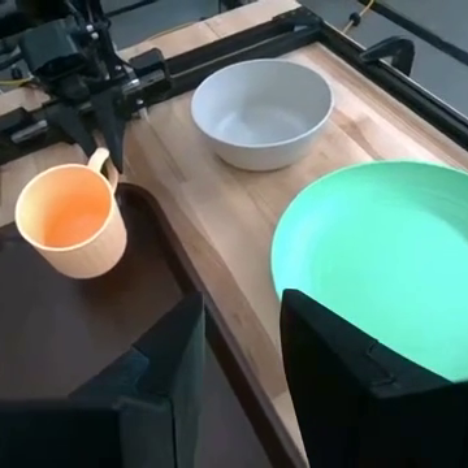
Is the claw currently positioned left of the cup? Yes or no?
No.
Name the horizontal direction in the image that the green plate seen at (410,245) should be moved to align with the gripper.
Left.
